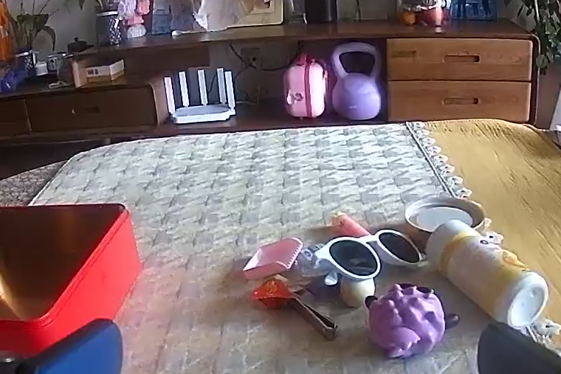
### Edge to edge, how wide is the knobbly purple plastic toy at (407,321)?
2.0 inches

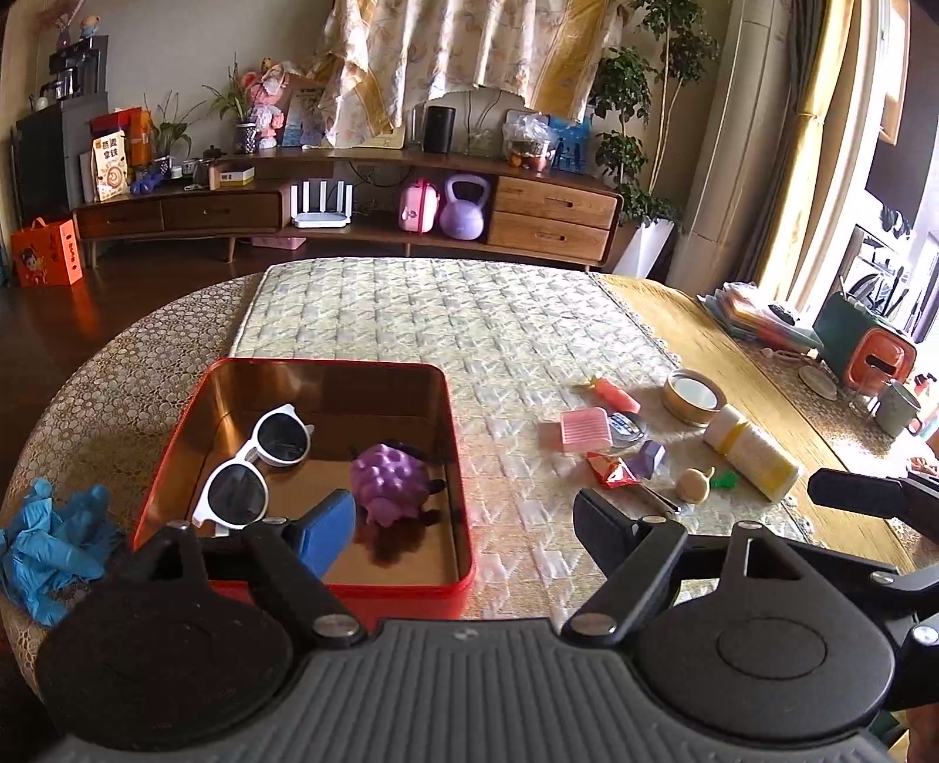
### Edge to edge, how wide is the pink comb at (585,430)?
1.7 inches

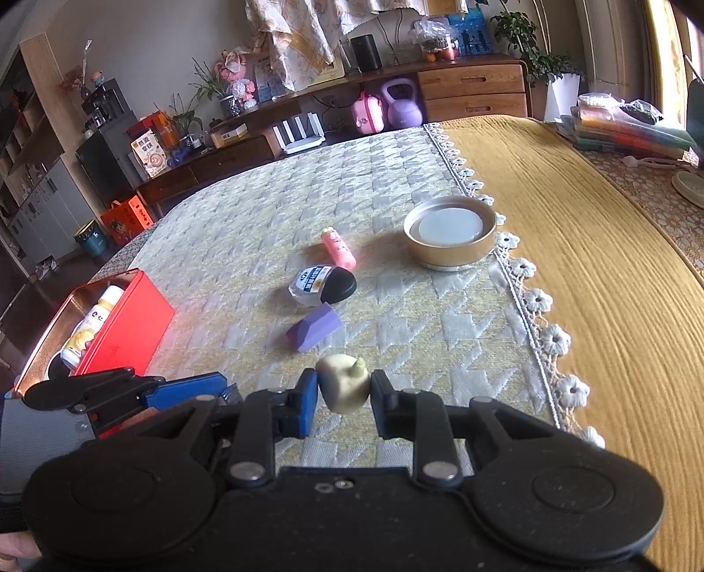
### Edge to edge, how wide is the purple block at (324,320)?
0.8 inches

